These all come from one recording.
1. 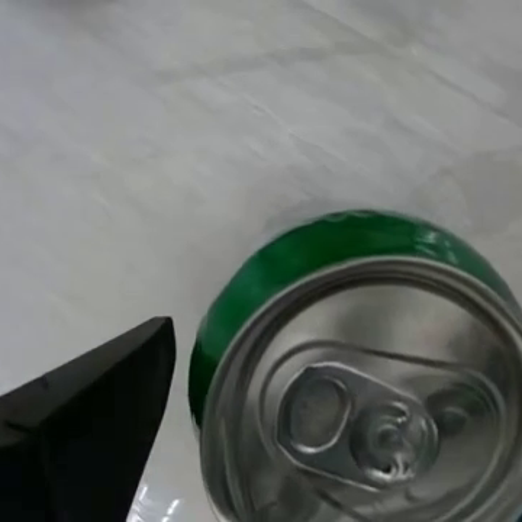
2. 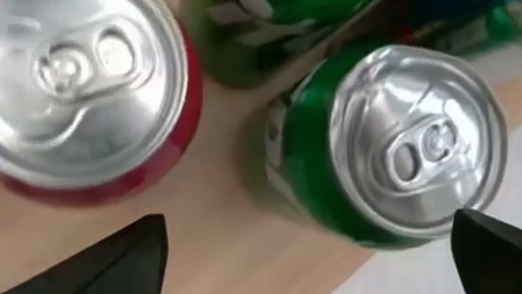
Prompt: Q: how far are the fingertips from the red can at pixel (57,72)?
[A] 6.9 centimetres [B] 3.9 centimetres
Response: A

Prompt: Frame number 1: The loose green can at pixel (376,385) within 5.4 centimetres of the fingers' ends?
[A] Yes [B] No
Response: A

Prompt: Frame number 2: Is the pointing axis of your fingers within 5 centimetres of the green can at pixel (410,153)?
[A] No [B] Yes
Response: B

